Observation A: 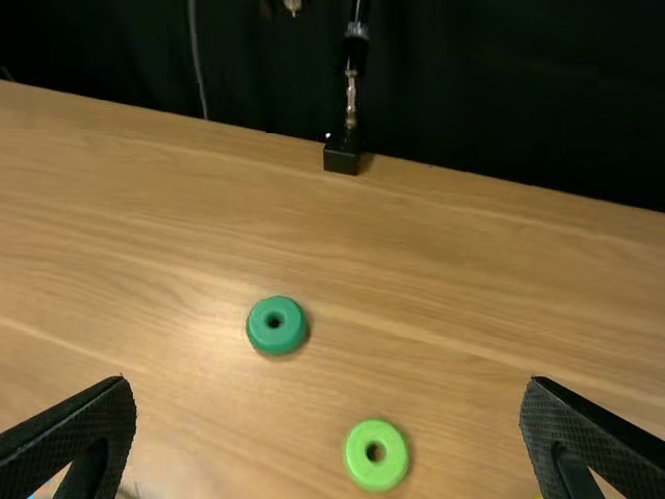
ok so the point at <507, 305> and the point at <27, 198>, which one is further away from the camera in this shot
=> point at <27, 198>
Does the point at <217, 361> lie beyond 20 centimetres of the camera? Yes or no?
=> Yes.
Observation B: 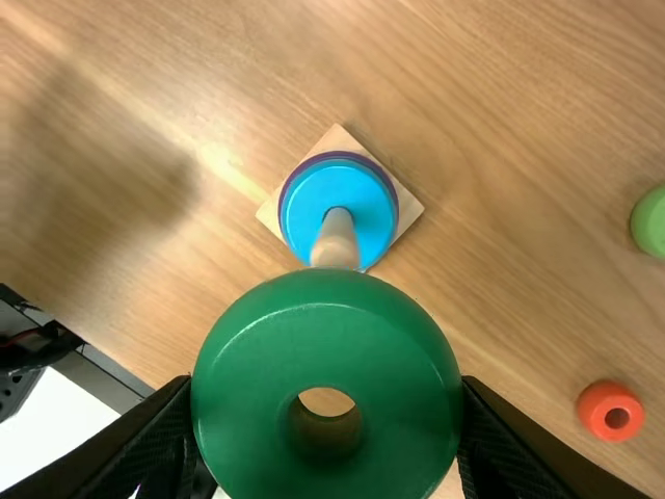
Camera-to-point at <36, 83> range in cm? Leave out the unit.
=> 28.6
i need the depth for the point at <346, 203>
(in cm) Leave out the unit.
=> 22.7
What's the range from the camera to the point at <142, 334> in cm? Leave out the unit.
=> 31.9
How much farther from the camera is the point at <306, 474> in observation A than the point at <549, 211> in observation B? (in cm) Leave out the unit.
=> 4.5
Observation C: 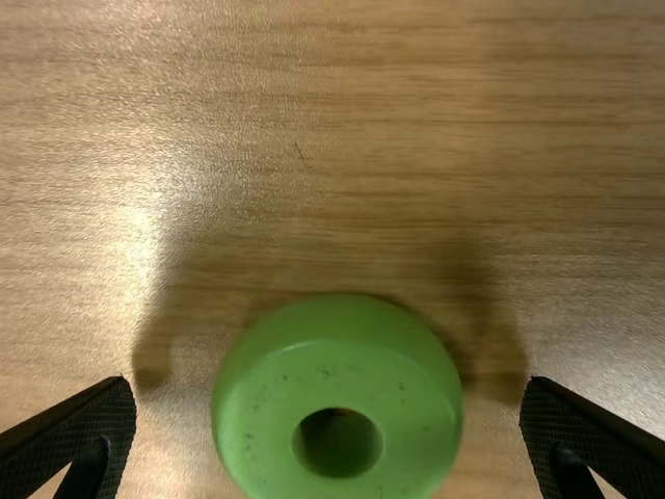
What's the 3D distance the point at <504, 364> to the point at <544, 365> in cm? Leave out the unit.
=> 1.0
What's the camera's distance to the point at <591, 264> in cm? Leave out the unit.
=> 8.5
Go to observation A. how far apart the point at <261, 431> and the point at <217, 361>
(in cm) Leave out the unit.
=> 8.0
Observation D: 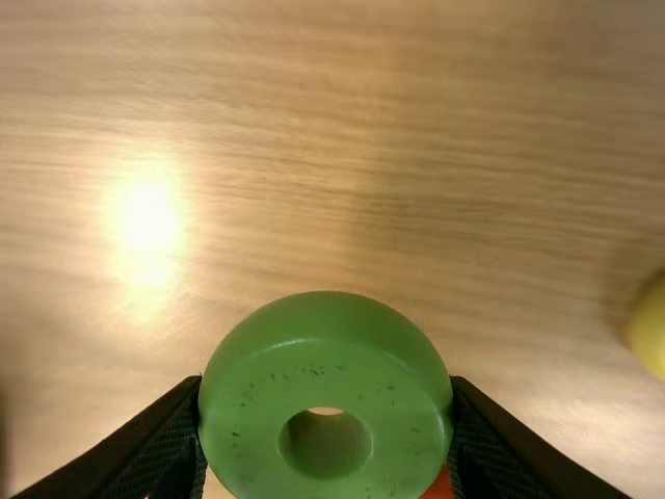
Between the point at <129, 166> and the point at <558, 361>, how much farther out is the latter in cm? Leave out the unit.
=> 2.4
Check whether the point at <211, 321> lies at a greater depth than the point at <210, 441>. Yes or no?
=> Yes.
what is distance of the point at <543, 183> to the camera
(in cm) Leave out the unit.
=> 14.9
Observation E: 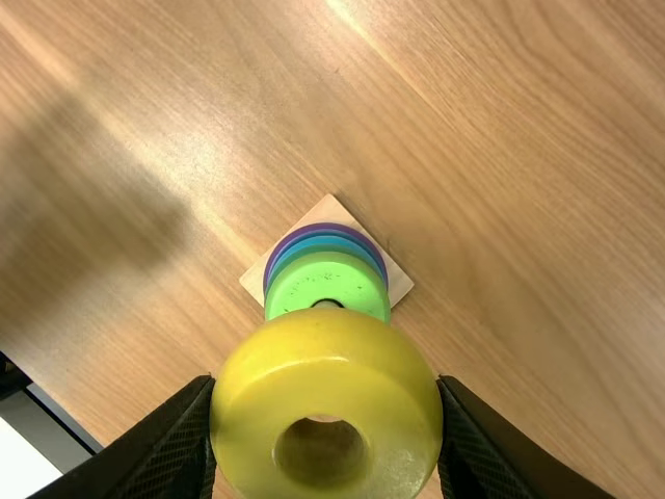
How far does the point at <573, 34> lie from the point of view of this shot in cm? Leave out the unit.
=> 26.7
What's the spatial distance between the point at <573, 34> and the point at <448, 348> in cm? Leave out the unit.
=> 23.0
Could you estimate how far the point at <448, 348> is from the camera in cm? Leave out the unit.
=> 28.9
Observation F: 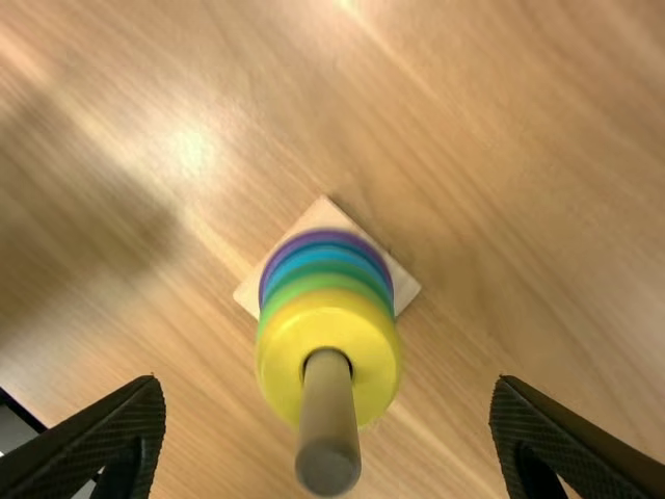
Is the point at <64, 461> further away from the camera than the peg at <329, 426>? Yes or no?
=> No.
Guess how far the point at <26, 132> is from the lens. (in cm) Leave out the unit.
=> 25.4
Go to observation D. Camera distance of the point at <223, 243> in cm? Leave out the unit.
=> 15.9
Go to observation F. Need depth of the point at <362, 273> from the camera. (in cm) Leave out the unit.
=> 17.7
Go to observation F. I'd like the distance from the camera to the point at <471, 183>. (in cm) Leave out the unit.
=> 25.6
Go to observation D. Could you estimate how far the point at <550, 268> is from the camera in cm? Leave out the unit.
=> 16.0
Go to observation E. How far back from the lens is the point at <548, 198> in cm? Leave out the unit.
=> 27.8
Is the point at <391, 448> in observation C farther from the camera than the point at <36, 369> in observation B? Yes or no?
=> No.
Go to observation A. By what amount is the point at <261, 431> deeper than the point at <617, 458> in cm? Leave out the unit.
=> 28.8
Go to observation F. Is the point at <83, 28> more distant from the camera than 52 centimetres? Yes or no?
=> No.
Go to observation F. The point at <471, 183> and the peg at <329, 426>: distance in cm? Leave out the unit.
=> 20.3
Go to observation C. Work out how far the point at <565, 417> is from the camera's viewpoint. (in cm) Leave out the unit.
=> 7.6
